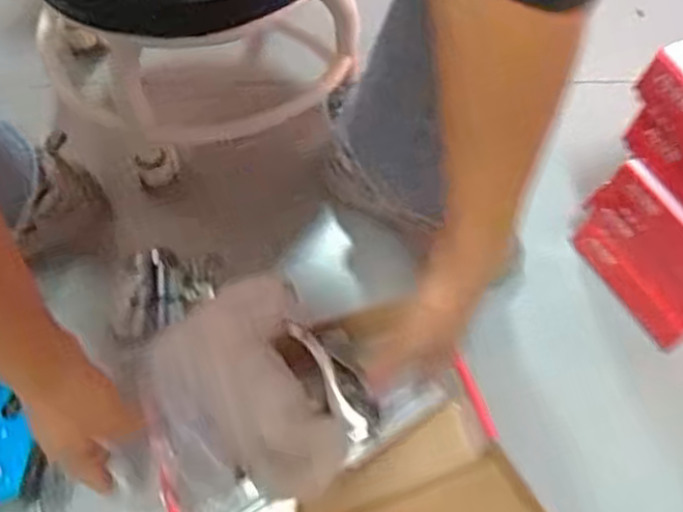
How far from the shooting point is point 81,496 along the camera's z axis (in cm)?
60.4

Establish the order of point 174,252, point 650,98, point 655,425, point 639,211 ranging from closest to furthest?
point 650,98 → point 639,211 → point 655,425 → point 174,252

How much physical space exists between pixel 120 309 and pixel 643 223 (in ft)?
1.608

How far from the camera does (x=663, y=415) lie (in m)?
0.652

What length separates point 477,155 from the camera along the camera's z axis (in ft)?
1.056

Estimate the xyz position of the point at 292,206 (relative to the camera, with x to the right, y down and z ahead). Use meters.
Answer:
(-0.051, -0.057, 0.803)

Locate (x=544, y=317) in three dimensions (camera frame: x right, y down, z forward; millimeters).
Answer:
(210, 64, 688)

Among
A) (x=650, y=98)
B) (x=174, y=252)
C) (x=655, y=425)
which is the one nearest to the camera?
(x=650, y=98)

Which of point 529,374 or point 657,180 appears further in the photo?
point 529,374

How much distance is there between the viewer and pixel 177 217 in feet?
2.457

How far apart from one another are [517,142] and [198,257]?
48.4 cm

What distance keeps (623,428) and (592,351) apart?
8.1cm

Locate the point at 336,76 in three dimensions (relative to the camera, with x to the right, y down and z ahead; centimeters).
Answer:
(-0.3, -19.6, 75.6)

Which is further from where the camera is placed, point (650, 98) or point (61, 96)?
point (61, 96)

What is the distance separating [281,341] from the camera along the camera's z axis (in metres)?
0.588

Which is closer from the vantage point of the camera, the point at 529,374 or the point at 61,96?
the point at 529,374

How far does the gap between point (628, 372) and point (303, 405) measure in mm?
340

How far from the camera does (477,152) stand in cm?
32.1

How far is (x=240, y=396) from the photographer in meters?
0.562

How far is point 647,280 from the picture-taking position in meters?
0.632

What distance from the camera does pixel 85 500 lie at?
604 mm

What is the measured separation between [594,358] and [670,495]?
14.5cm

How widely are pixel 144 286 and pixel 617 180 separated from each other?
0.457 m
